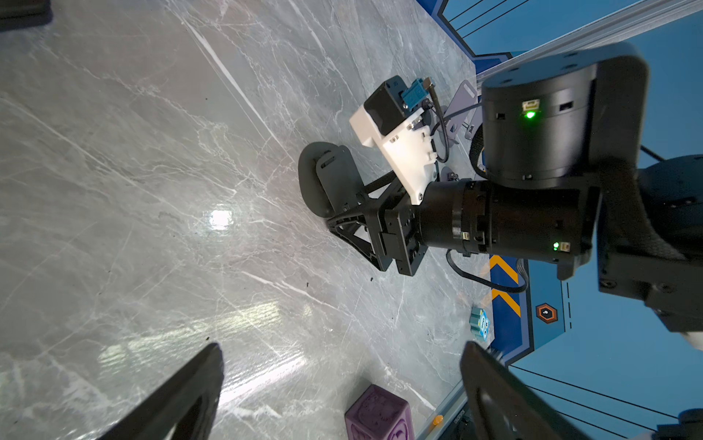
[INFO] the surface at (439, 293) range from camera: 453mm
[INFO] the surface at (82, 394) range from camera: 146mm
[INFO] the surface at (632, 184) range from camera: 128mm
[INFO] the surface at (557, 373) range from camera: 600mm
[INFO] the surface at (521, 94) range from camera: 134mm
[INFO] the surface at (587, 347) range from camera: 565mm
